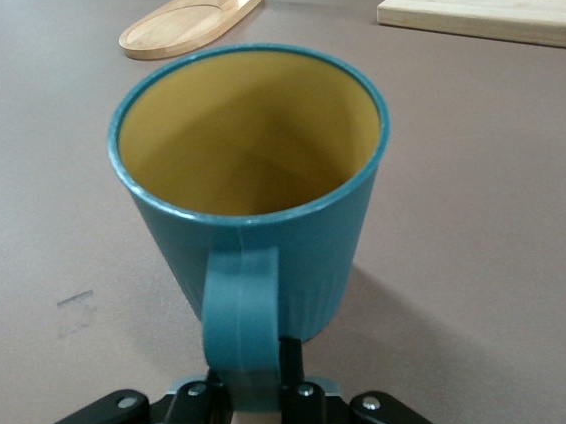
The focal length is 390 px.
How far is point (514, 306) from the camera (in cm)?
16.5
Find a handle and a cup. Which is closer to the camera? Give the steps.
Handle: pixel (239, 316), depth ≈ 8.9 cm
Cup: pixel (246, 148), depth ≈ 15.9 cm
Depths: 8.9 < 15.9
Closer to the camera: handle
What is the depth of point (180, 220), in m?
0.092
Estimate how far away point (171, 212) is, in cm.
9.1
